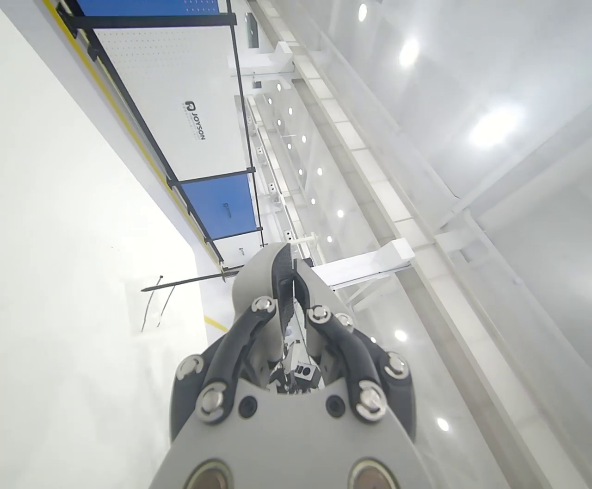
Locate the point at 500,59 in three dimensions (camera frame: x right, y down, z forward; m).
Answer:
(2.196, -1.990, 2.163)

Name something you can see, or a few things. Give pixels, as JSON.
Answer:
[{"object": "tie", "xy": [194, 280]}]

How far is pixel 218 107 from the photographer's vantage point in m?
1.589

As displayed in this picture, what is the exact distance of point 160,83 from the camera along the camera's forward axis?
140.6 centimetres

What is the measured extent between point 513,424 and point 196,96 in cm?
456.2

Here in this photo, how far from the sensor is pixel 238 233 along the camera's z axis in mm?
2711

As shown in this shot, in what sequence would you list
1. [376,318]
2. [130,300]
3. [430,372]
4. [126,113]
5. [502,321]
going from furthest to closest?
[376,318] → [430,372] → [502,321] → [126,113] → [130,300]

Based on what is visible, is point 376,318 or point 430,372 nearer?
point 430,372

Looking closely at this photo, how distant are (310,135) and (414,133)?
275.5 centimetres

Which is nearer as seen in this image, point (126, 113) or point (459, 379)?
point (126, 113)

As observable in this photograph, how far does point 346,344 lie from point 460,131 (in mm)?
3684

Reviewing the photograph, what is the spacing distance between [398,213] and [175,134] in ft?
10.808

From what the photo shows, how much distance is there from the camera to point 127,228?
0.380 m

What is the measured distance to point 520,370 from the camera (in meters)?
2.518

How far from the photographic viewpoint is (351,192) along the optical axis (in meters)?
4.362

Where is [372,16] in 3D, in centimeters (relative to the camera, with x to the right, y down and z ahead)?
(134.6, -380.5, 338.7)

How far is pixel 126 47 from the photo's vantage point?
1.263m

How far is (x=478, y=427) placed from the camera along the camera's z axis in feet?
9.213
